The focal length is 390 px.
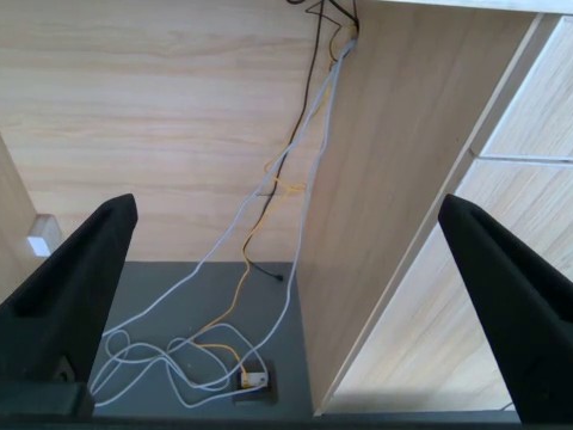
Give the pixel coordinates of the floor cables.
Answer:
(193, 358)

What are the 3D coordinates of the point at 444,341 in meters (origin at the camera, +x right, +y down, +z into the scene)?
(0.260, 0.209, 0.682)

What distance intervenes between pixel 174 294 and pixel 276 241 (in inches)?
13.30

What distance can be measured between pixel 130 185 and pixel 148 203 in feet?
0.24

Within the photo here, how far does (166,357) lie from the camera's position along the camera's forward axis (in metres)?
1.05

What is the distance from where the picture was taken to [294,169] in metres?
1.02

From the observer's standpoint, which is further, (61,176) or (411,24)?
(61,176)

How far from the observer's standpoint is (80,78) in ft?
2.71

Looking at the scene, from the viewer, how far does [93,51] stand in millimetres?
792

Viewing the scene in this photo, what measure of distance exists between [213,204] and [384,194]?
59.5cm

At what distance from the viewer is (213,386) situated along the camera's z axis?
1025mm

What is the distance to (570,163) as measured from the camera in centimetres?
41.0

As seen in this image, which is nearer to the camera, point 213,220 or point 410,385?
point 410,385

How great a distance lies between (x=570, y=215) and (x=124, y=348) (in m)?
1.01

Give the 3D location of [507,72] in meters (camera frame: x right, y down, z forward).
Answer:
(0.191, -0.123, 0.366)

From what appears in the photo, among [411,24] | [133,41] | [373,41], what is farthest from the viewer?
[133,41]

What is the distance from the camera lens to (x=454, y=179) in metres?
0.44

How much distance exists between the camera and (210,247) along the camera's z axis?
4.022 ft
